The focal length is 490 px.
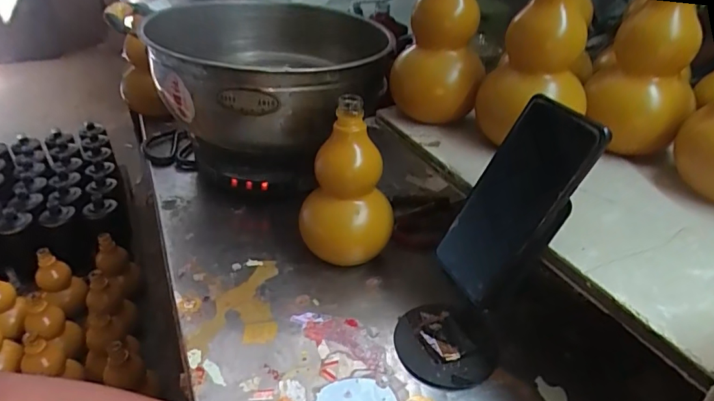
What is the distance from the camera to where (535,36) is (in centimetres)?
44.4

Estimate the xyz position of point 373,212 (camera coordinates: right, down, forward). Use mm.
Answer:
(18, 12, 519)

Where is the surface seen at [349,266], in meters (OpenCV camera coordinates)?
(-0.009, 0.073, 0.540)

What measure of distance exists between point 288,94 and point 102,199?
0.820m

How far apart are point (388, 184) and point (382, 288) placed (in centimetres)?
26.9

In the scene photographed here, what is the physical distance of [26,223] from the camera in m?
1.097

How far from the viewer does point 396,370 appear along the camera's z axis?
0.424 m

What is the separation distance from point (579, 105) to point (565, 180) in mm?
147

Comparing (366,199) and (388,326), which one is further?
(366,199)

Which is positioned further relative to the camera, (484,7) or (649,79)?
(484,7)

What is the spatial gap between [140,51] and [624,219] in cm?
62.9

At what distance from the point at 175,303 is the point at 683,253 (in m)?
0.436

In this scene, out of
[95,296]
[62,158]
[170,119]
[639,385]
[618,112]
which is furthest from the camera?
[62,158]

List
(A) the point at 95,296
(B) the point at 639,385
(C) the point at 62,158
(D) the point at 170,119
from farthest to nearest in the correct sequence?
(C) the point at 62,158, (A) the point at 95,296, (D) the point at 170,119, (B) the point at 639,385

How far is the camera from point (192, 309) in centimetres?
46.9

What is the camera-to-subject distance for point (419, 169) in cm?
72.4

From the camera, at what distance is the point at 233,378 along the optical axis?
0.406 meters

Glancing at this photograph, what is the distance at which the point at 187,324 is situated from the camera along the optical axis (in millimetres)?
453

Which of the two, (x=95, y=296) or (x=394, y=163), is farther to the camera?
(x=95, y=296)

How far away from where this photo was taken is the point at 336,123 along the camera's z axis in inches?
19.12

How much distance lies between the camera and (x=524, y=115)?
395mm

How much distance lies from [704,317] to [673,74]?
256mm

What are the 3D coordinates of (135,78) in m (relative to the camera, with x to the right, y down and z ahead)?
(-0.331, -0.182, 0.735)
